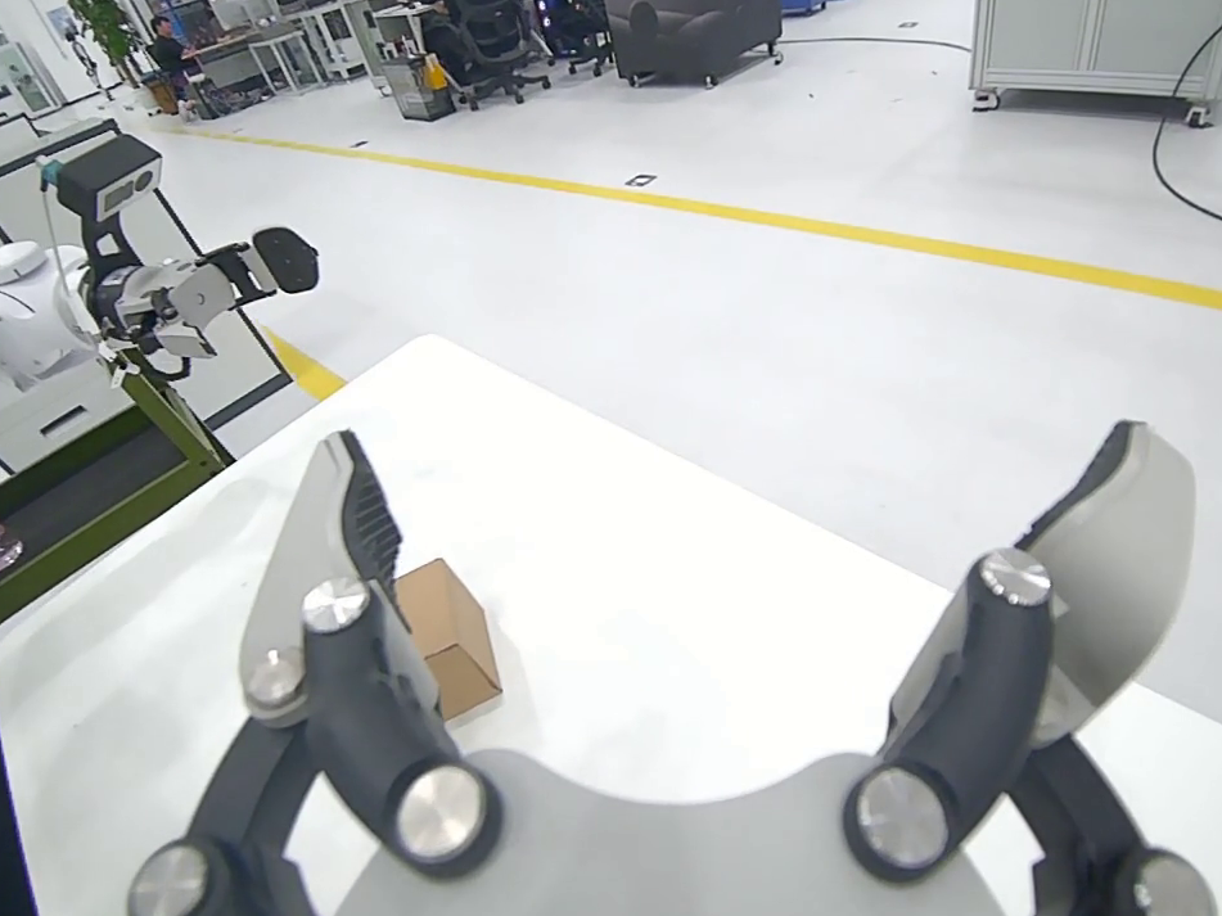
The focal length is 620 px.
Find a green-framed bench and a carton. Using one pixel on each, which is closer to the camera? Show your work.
Green-framed bench: at (106, 499), depth ≈ 90.8 cm
Carton: at (454, 632), depth ≈ 41.6 cm
Compare the depths: 41.6 < 90.8
Closer: carton
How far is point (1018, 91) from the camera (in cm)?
297.8
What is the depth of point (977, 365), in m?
1.53
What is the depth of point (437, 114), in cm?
354.5
